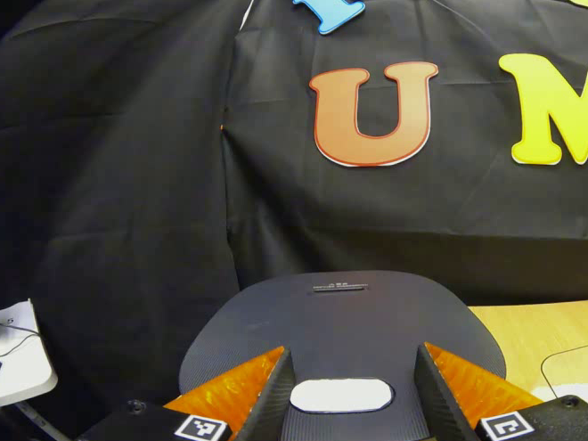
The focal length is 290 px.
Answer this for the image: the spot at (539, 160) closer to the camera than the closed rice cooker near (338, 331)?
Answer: no
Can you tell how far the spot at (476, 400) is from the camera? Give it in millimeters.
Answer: approximately 69 millimeters
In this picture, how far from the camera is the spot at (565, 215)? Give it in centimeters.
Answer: approximately 35 centimeters
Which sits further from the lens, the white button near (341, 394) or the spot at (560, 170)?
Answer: the spot at (560, 170)
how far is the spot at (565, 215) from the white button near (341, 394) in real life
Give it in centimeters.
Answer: approximately 55 centimeters
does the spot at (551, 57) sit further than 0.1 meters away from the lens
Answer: yes
